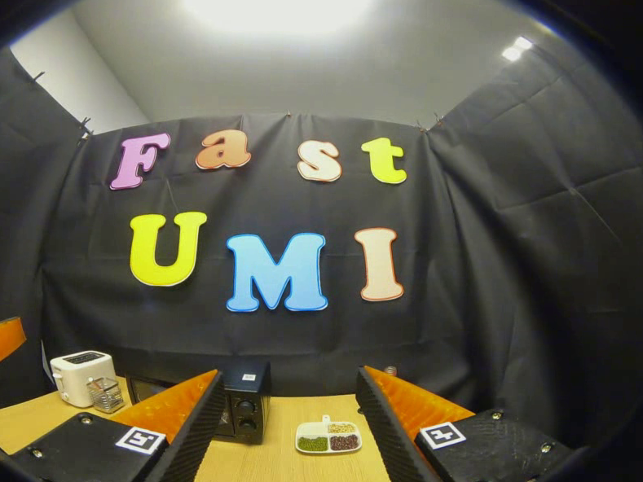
Prompt: What is the depth value of the spot at pixel column 386, row 81 in cm?
Response: Approx. 203.7 cm.

Prompt: what's the real distance the spot at pixel column 414, row 143 to the electric oven seen at column 243, row 412
I need it in cm.
Response: Approx. 137.5 cm.

Prompt: How far away does the electric oven seen at column 243, row 412 sit from the point where this was shot in cm?
Response: Approx. 39.9 cm.

Prompt: please estimate depth for the spot at pixel column 202, row 154
I need it in cm.
Response: Approx. 97.5 cm.

Prompt: please estimate depth for the spot at pixel column 294, row 357
I need it in cm.
Response: Approx. 75.2 cm.

Prompt: For this image, determine the depth of the spot at pixel column 212, row 189. I need it in cm.
Response: Approx. 91.8 cm.

